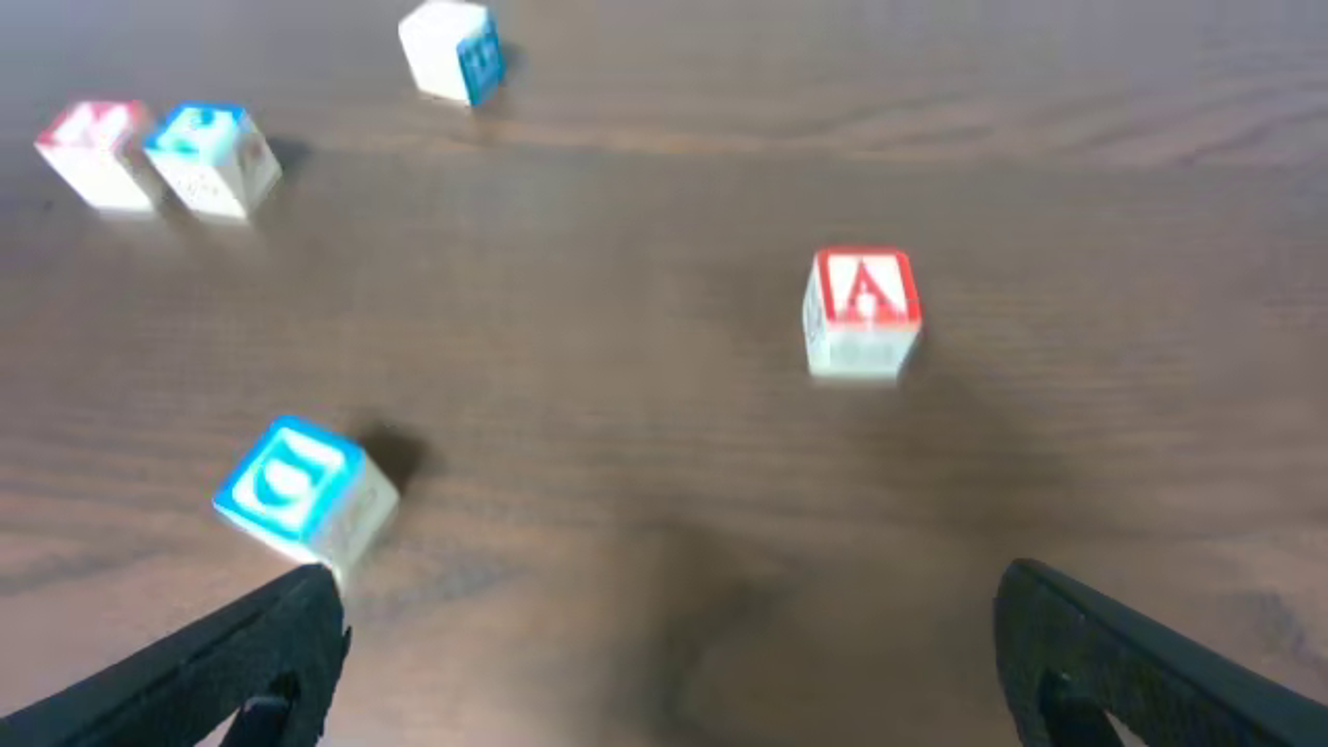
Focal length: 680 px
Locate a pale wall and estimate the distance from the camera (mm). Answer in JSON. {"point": null, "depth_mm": null}
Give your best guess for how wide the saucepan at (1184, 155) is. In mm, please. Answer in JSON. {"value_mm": null}
